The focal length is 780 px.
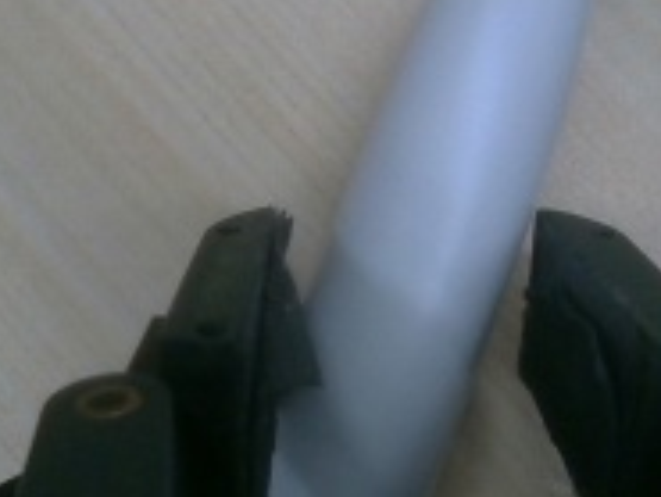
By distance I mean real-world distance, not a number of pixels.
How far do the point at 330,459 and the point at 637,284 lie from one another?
39mm

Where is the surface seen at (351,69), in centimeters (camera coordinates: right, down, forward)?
(0.3, -2.9, 12.3)

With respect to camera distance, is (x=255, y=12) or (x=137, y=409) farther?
(x=255, y=12)

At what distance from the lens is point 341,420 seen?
91 millimetres

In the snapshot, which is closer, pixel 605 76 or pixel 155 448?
pixel 155 448

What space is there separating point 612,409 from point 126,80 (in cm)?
8.8

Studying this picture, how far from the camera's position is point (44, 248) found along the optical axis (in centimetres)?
12.5

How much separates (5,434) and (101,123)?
0.052m

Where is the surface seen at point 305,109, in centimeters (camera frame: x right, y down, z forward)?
(-0.4, -2.2, 12.4)

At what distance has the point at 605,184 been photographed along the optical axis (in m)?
0.123

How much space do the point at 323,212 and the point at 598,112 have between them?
0.047m

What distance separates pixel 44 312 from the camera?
125 millimetres

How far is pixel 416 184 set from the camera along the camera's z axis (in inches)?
3.79

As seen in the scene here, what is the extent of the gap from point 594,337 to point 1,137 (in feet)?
0.314

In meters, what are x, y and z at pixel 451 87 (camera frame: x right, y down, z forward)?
(0.018, -0.024, 0.112)

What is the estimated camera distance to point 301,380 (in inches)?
3.57

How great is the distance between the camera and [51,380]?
12.5 centimetres

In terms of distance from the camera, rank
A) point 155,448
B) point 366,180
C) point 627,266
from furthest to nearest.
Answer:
point 366,180
point 627,266
point 155,448

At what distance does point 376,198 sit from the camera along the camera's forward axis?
0.096m

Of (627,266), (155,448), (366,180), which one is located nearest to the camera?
(155,448)

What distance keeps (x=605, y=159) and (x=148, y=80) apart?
0.074 m

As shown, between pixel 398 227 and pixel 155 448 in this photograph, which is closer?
pixel 155 448

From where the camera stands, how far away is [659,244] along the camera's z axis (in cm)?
12.3
